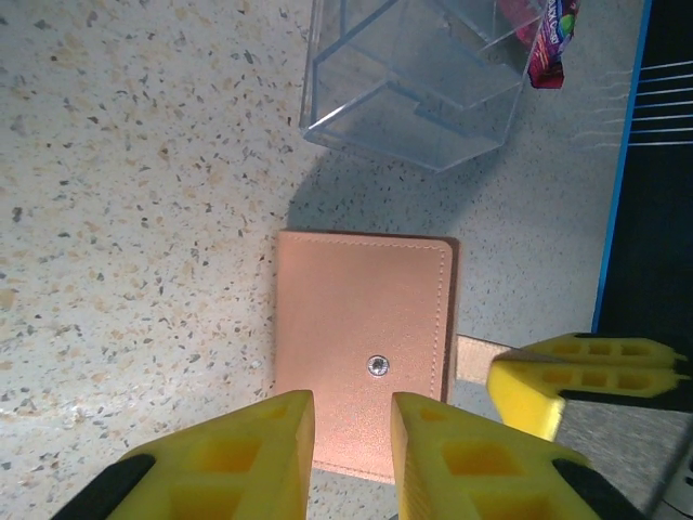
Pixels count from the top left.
Camera distance of the brown card holder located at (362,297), in centimetres? No need to be exact. approx. 17 cm
gripper axis vs the brown card holder: inside 2.9 cm? (yes/no) yes
